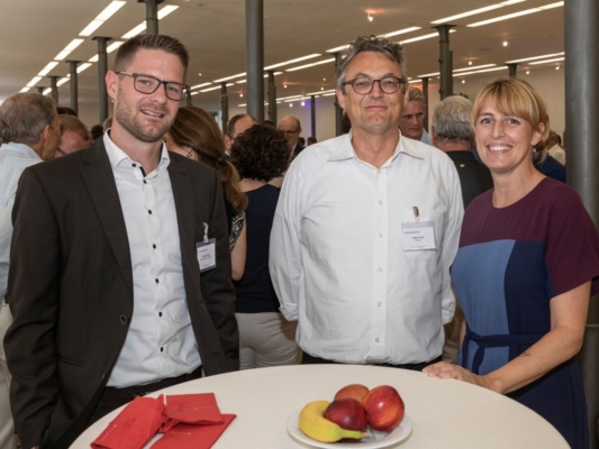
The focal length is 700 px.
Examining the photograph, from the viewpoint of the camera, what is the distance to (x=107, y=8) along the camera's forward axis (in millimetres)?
13674

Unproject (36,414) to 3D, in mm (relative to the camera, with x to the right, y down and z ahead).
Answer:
(-755, 547, 2027)

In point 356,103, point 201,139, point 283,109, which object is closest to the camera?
point 356,103

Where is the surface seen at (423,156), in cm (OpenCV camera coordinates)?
(45, -25, 255)

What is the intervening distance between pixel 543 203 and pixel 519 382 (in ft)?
1.79

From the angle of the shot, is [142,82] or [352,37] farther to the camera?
[352,37]

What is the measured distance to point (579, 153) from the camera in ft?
11.9

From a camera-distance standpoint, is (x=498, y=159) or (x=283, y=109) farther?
(x=283, y=109)

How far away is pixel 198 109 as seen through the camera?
3.54 meters

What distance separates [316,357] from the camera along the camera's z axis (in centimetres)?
254

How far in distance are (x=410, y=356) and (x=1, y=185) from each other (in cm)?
213

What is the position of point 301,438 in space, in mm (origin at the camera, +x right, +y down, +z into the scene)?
(5, 440, 1442)

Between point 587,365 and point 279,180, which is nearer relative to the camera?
point 587,365

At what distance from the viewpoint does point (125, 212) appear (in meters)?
2.19

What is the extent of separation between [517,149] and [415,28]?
14.3 metres

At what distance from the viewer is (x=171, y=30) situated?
1608 centimetres

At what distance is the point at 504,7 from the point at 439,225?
12287mm

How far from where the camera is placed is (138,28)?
1595 cm

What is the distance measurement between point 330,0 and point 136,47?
1101 cm

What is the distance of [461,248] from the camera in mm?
2354

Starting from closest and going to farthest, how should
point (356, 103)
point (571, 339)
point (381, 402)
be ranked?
point (381, 402)
point (571, 339)
point (356, 103)

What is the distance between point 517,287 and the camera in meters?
2.12

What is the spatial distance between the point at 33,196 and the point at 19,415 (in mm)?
631
